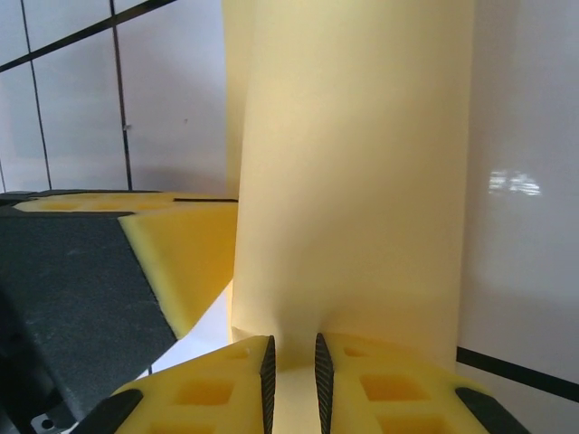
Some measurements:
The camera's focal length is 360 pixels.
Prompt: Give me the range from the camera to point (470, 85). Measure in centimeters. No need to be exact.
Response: 7 cm

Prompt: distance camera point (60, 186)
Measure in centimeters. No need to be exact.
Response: 22 cm

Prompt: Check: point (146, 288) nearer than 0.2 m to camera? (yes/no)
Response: Yes

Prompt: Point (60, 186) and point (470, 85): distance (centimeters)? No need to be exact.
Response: 23 cm

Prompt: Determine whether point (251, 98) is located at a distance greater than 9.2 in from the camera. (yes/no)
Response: No

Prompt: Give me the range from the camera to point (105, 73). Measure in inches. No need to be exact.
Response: 6 in

